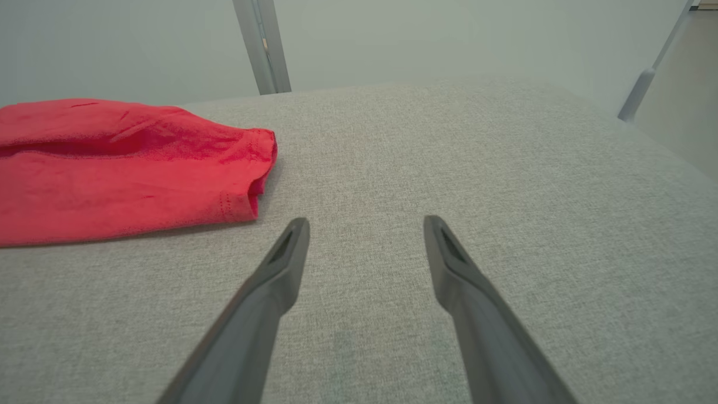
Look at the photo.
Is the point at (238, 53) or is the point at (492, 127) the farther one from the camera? point at (238, 53)
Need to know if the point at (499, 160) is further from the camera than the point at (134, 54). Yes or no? no
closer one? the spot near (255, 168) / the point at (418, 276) point at (418, 276)
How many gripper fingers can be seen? Two fingers.
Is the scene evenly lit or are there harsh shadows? The lighting is soft and fairly even, with no harsh shadows.
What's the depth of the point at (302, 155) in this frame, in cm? 25.6
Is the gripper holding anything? No, its jaws are open with nothing between them.
